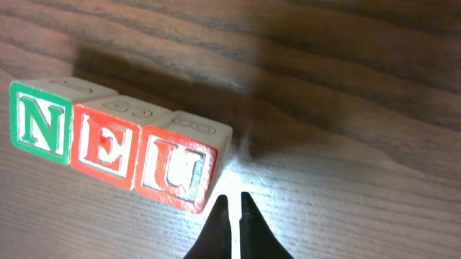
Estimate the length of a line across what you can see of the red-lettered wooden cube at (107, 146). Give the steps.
Real span ~ 3.8 cm
Edge pixels: (96, 177), (127, 96)
Span in the image = sqrt((127 - 96)**2 + (177 - 96)**2) = 87 px
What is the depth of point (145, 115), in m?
0.10
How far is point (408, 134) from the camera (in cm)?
9.7
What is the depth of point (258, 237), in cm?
6.3
